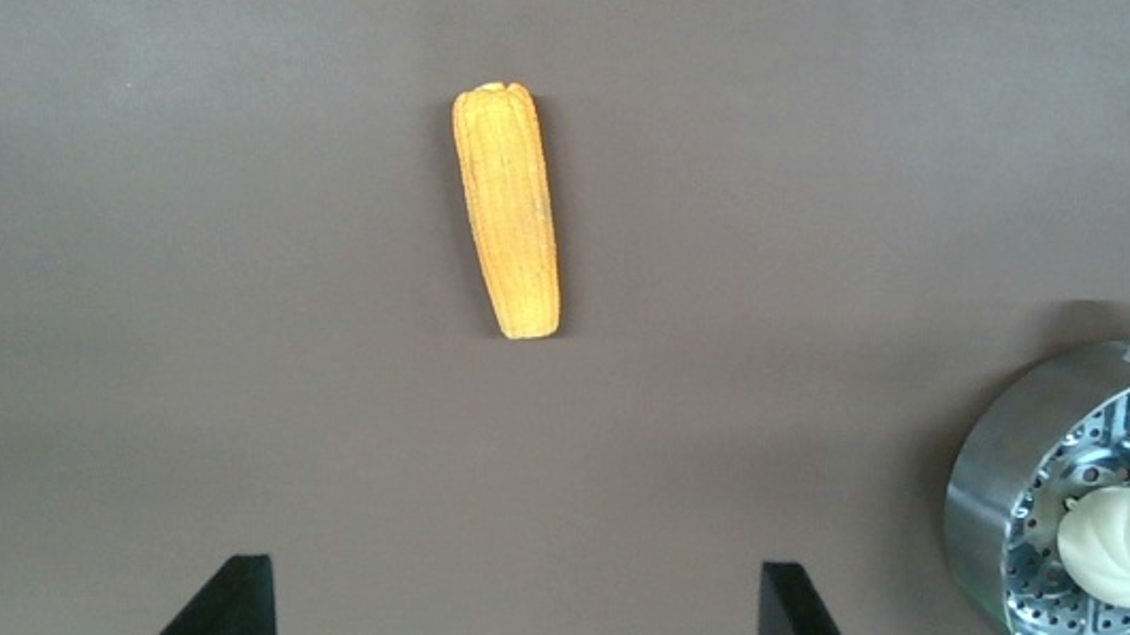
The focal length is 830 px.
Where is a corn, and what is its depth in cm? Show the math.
Position in the image: (499, 150)
Opposite edges: (488, 83), (533, 337)
Span in the image = √((533 − 488)² + (337 − 83)²) = 258 px
Physical span ≈ 15.3 cm
Depth = focal length × physical span ÷ span in the image = 830 × 15.3 ÷ 258 = 49.2 cm
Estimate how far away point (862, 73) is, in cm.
52.2
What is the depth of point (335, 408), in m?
0.544
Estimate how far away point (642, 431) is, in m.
0.554
